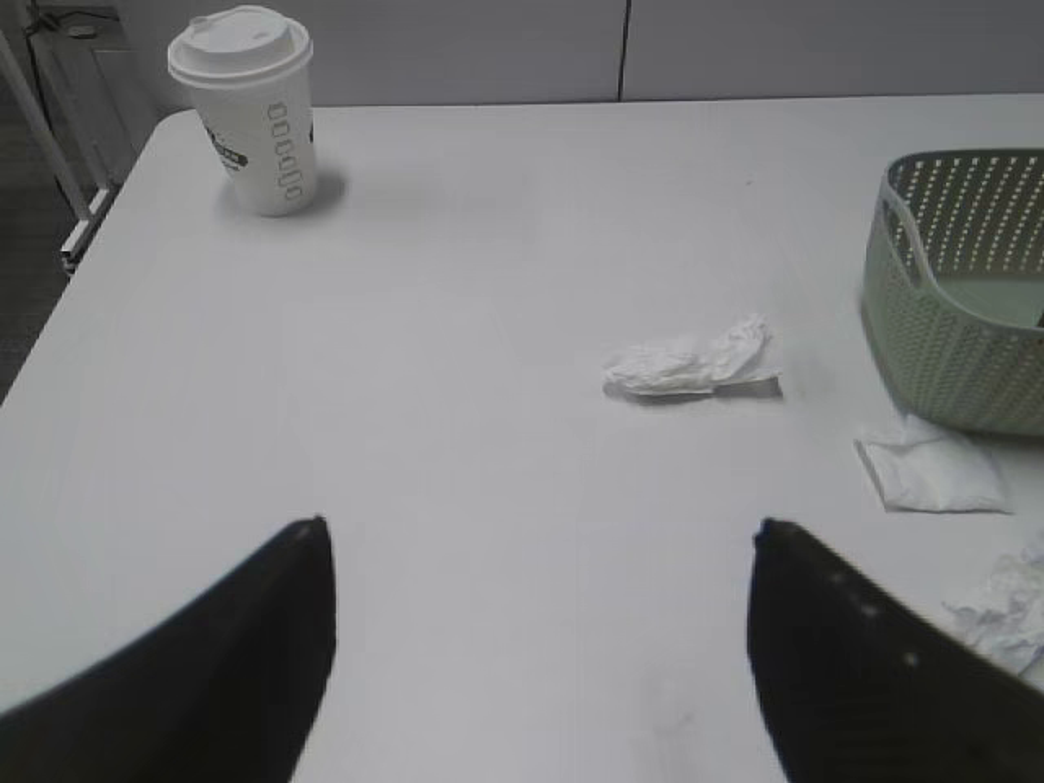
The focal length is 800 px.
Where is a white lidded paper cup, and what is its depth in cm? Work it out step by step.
Pixel: (248, 106)
Edge pixels: (207, 136), (308, 80)
Size in the image = sqrt((308 - 207)^2 + (136 - 80)^2) = 115 px
Actual size ≈ 7.6 cm
Distance = focal length * actual size / size in the image = 800 * 7.6 / 115 = 52.9 cm
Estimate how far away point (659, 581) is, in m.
0.377
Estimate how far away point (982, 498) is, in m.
0.406
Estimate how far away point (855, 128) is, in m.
0.676
